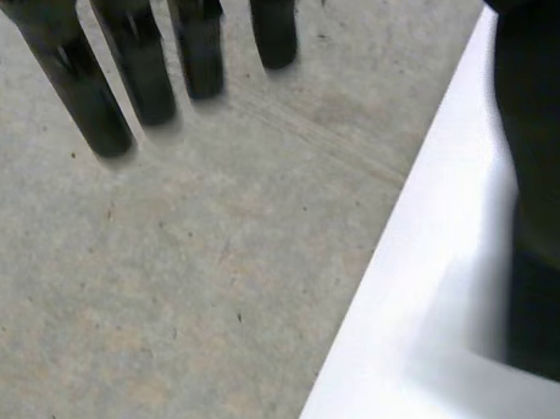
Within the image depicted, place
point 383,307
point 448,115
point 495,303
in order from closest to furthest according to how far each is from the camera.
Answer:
point 495,303
point 383,307
point 448,115

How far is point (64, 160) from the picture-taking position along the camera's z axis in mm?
469

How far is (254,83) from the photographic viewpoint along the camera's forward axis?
0.509 m

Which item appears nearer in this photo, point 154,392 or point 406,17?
point 154,392

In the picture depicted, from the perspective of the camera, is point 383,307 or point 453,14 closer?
point 383,307

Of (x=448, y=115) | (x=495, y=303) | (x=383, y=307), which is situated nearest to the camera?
(x=495, y=303)

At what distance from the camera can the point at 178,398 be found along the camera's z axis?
0.463 meters

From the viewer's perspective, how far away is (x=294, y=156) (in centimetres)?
50.8

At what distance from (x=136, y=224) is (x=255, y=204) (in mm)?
121

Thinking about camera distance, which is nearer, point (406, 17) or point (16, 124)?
point (16, 124)

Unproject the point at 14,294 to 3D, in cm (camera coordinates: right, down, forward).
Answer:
(-25.2, 8.0, 44.9)

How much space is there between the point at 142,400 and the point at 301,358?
0.163m

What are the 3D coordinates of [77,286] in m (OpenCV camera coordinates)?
(-0.195, 0.075, 0.459)

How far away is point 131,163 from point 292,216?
0.170m

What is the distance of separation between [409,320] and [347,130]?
241mm

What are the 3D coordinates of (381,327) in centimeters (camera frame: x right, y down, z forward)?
(8.4, 9.8, 39.3)

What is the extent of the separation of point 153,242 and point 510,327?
340 millimetres

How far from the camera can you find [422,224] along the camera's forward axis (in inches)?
16.33

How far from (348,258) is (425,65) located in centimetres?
23.6

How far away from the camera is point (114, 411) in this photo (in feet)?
1.485

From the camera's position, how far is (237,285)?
0.484 meters

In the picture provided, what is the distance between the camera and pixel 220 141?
49.6cm

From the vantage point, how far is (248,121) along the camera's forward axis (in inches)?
19.83
